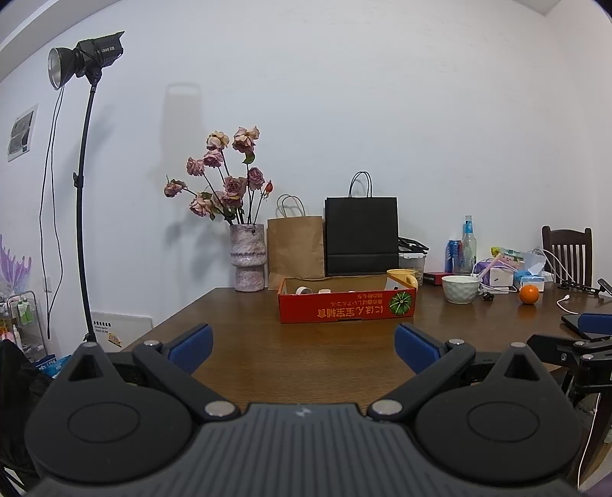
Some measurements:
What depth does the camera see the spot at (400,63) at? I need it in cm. ~102.0 cm
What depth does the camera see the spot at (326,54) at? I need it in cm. ~103.1 cm
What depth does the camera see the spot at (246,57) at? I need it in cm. ~104.4 cm
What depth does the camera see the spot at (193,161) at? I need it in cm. ~90.1 cm
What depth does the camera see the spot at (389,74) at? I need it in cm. ~102.9 cm
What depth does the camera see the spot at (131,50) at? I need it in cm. ~104.7 cm
